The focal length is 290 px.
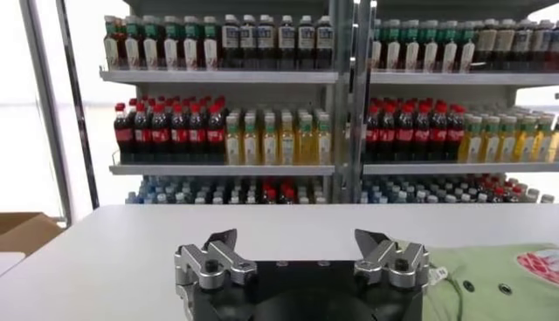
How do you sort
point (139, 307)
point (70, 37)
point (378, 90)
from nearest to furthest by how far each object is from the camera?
point (139, 307) < point (70, 37) < point (378, 90)

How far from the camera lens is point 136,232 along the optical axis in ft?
1.70

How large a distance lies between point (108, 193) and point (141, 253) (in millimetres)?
1516

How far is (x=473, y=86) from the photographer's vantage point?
1.46m

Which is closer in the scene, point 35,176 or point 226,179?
point 226,179

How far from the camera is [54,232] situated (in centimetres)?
180.3

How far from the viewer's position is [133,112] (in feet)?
3.67

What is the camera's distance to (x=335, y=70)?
109.1 cm

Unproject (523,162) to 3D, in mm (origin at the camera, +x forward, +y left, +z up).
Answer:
(1182, -1007, 2)

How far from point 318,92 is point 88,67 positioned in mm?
1257

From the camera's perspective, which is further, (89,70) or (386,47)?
(89,70)

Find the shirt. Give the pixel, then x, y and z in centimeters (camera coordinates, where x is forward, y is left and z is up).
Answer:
(498, 280), at (40.2, -30.7, -16.6)

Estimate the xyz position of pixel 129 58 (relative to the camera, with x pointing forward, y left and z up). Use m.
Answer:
(1.056, 0.565, 0.387)

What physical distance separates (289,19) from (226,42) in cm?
24.6

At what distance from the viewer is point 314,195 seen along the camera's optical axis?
4.173 ft

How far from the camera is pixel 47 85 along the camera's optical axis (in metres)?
1.62

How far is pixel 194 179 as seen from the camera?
4.474ft

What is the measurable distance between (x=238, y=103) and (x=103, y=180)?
100.5 centimetres
